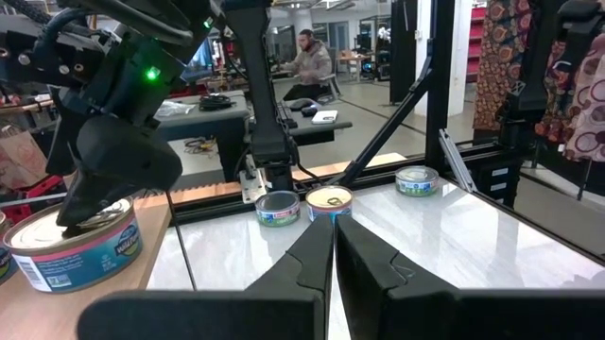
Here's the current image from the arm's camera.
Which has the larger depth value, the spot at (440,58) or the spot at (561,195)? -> The spot at (561,195).
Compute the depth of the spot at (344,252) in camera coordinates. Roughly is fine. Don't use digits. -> Eight centimetres.
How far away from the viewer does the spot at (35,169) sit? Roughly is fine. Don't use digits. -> Two hundred thirty centimetres.
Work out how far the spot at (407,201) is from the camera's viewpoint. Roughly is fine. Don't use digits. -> Sixty centimetres.
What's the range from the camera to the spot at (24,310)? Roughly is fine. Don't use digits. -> Twenty-one centimetres.
